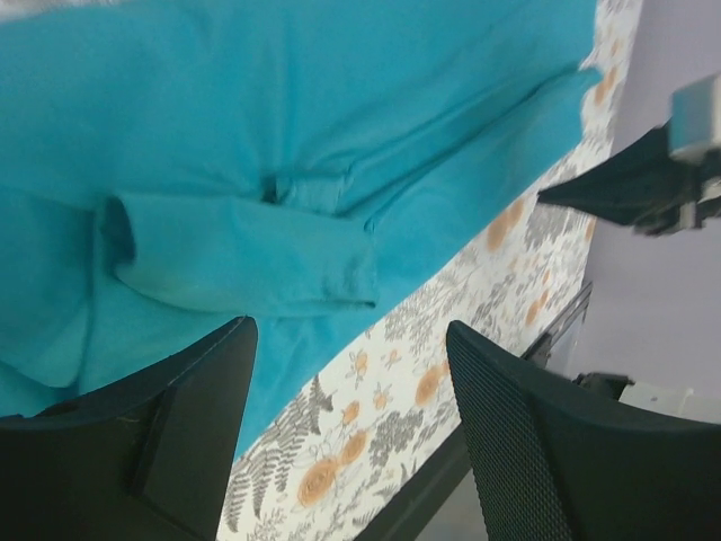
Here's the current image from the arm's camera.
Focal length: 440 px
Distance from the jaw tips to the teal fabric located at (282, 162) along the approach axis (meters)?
0.099
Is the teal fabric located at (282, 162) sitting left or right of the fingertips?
left
